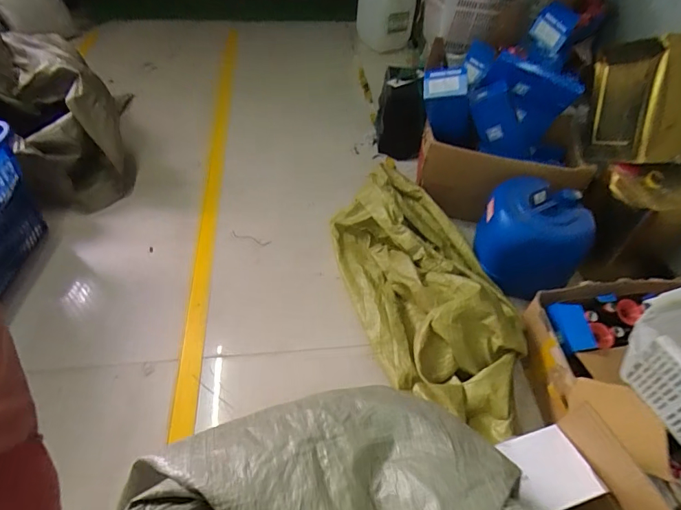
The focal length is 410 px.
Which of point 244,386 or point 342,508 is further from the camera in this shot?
point 244,386

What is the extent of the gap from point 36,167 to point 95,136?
210mm

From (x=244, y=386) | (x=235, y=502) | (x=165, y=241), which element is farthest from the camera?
(x=165, y=241)

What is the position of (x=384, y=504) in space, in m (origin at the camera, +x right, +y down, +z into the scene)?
(0.060, 0.345, 0.572)

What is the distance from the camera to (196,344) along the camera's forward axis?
1.202 meters

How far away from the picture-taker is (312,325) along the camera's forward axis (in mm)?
1360

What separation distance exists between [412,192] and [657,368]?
2.950ft

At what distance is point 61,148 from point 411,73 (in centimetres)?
136.1

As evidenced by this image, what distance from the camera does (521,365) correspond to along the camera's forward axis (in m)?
1.119

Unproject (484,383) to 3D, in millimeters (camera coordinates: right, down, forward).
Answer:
(354, 315, 1017)

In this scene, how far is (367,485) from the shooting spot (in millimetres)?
589

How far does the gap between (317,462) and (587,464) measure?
1.646 ft

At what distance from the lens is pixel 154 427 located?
100.0cm

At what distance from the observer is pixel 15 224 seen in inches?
51.52

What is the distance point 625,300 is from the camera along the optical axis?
3.557 feet

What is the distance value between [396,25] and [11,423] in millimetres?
2574

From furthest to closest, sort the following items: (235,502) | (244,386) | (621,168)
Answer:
(621,168), (244,386), (235,502)

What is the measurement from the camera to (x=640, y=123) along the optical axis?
119.6 centimetres

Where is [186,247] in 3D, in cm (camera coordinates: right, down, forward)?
(-53.0, -2.5, 142.4)

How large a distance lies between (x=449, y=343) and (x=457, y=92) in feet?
2.537

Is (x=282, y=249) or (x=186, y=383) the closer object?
(x=186, y=383)

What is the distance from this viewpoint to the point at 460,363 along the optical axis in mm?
1052

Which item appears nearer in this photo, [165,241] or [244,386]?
[244,386]
